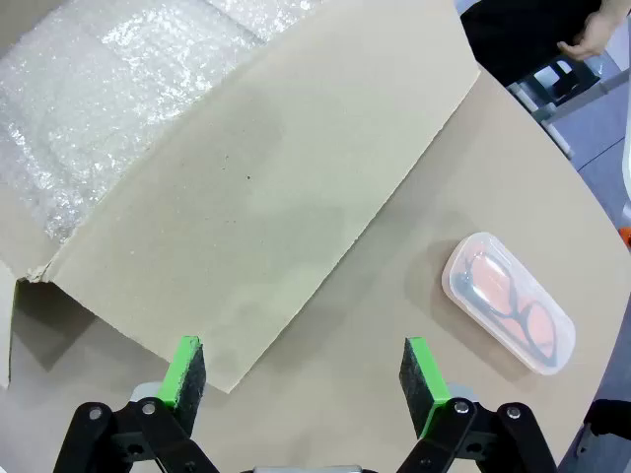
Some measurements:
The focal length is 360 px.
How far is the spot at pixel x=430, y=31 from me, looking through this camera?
21.7 cm
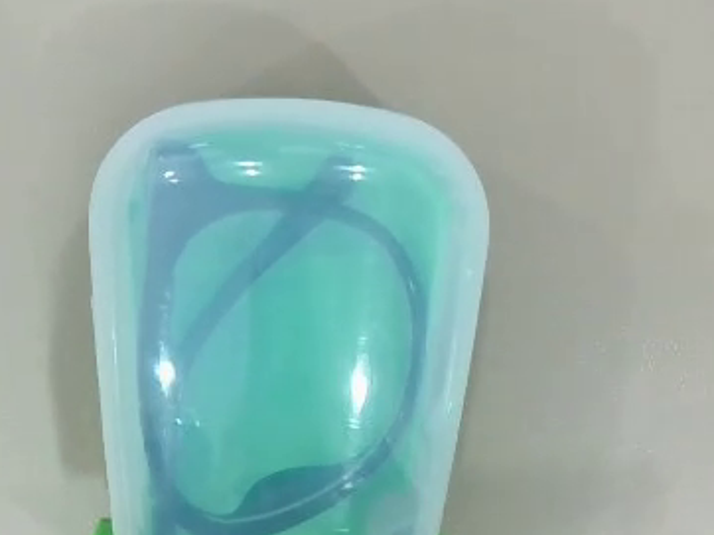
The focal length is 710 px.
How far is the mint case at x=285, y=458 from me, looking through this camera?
11.1 cm
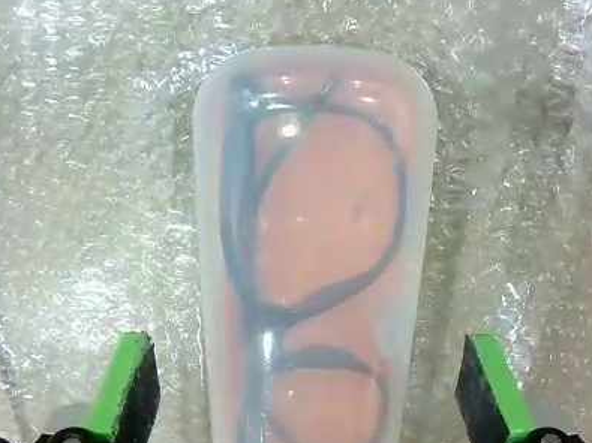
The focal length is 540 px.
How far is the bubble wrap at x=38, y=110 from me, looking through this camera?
16.0 cm
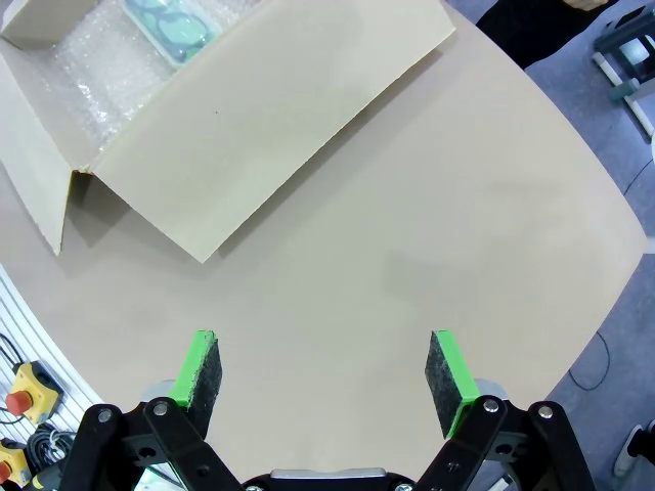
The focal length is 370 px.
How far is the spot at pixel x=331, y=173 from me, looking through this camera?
34.0 cm
